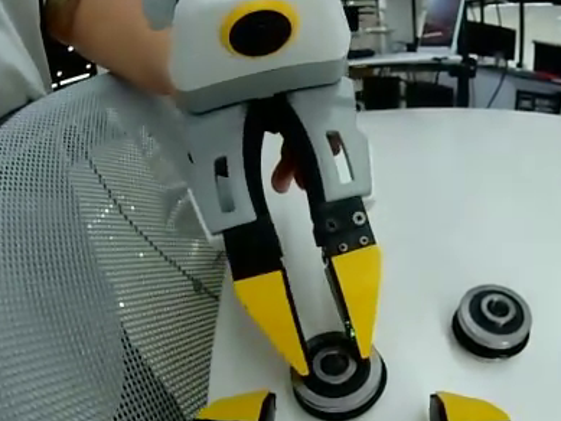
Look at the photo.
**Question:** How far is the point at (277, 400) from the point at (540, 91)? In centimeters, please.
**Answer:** 219.8cm

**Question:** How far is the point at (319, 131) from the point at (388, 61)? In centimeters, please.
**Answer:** 60.4cm

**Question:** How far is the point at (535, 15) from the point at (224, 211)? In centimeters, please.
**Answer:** 419.5cm

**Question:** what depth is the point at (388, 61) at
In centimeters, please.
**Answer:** 60.7cm

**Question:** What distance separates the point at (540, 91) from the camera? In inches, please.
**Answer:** 52.1in

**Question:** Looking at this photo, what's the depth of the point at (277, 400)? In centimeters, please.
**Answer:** 12.7cm

